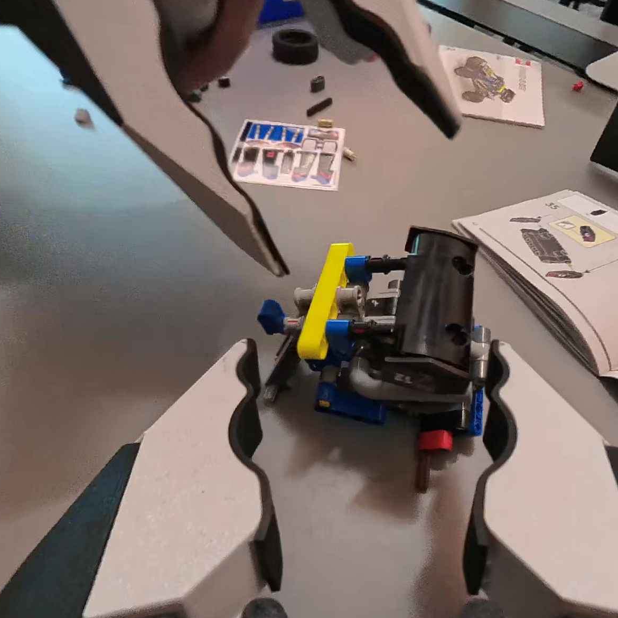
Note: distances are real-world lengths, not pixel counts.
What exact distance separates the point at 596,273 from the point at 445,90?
14.5 cm

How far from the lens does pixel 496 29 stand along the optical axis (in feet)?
1.713

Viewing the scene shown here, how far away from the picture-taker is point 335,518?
0.157 meters

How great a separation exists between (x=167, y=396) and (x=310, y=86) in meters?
0.324

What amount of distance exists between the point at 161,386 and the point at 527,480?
172 millimetres

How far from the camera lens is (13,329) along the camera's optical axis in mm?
233

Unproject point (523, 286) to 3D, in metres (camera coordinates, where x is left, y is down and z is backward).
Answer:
(-0.125, -0.012, -0.233)

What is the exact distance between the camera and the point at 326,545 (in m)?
0.151

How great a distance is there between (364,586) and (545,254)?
0.681ft

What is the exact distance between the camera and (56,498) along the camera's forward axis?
17.2 centimetres

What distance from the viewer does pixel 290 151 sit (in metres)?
0.342

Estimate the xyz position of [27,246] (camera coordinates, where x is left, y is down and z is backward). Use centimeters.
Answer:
(15.3, -3.0, -27.5)

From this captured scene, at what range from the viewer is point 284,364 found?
0.626 feet

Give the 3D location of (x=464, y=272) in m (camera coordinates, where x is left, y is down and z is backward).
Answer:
(-0.057, -0.012, -0.150)

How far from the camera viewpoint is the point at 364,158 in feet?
1.109

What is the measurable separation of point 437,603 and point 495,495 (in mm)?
98

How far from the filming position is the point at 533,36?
1.674ft

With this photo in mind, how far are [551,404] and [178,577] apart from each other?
0.083 meters
